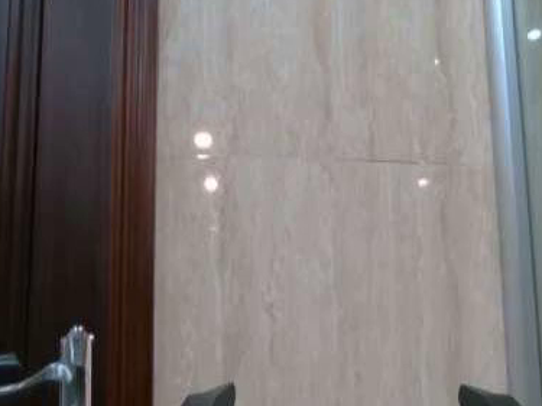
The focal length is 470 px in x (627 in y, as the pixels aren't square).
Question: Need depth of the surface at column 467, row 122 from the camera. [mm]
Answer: Approximately 720 millimetres.

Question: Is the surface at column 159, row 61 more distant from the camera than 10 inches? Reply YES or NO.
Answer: YES

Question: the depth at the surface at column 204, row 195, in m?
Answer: The depth is 0.664 metres.

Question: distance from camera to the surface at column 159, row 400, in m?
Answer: The camera is 0.615 metres from the surface at column 159, row 400.

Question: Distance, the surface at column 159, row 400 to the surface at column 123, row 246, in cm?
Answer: Best guess: 15.7 centimetres.

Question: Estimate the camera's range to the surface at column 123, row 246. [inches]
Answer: It's roughly 24.6 inches from the lens.

